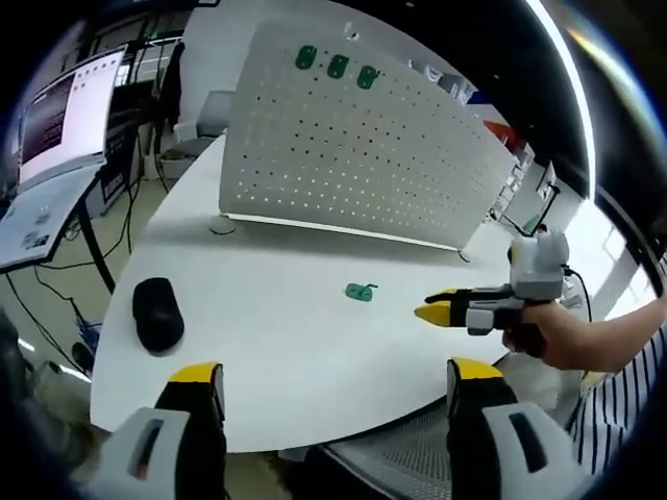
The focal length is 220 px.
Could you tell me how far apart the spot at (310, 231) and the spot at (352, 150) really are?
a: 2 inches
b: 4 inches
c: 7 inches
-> c
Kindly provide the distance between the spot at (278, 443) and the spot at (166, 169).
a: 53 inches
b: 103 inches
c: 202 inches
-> b
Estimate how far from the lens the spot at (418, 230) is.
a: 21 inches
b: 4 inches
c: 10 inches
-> a
